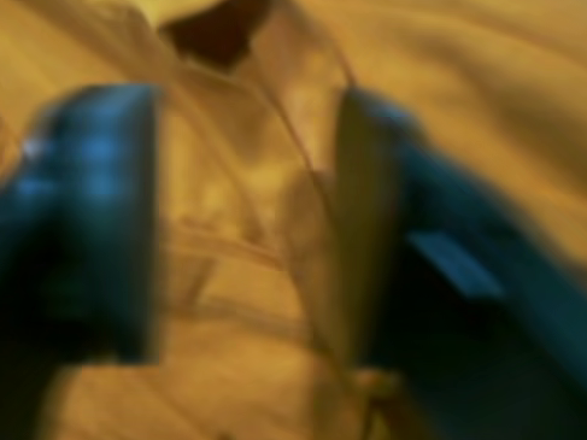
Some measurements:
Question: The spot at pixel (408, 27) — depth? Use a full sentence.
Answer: From the lens, the spot at pixel (408, 27) is about 17.1 cm away.

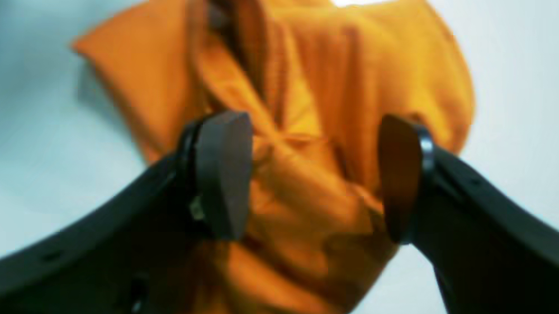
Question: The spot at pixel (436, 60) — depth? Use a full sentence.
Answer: From the lens, the spot at pixel (436, 60) is about 13.4 cm away.

